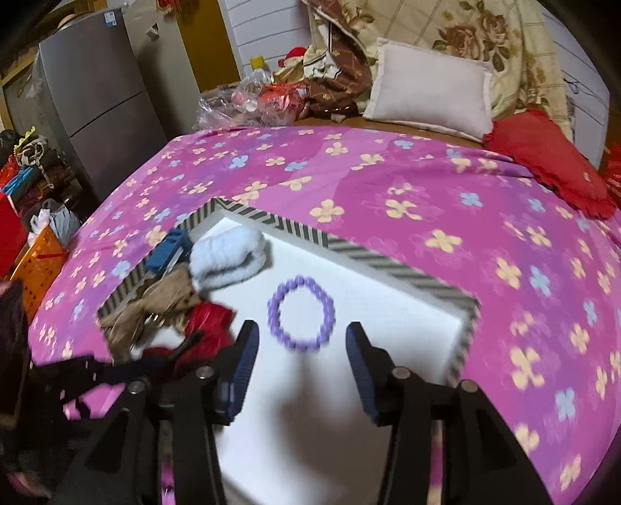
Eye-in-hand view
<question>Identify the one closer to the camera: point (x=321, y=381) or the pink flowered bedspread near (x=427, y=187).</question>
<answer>Point (x=321, y=381)</answer>
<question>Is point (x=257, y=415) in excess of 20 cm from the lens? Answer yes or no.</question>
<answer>No</answer>
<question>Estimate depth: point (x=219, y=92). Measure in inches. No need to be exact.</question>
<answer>~27 in</answer>
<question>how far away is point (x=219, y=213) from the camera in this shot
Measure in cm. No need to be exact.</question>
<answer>~32 cm</answer>
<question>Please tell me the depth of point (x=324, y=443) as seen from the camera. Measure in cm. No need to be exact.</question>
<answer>~14 cm</answer>
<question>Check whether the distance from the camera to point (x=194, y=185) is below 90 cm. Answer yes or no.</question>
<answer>Yes</answer>
